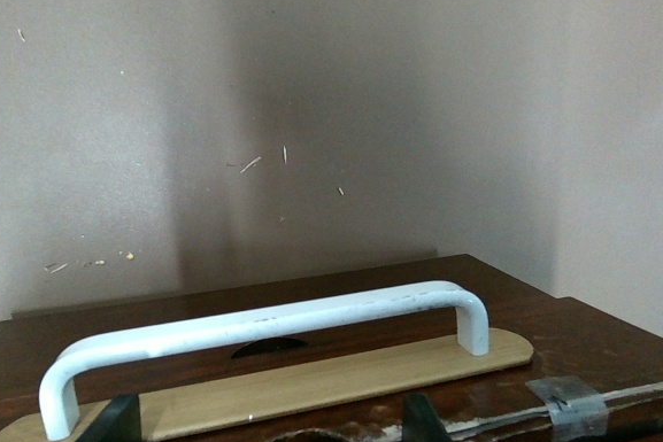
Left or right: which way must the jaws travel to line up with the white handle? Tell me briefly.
Left, as far as I can tell.
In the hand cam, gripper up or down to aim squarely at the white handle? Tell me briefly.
Up, as the camera sees it.
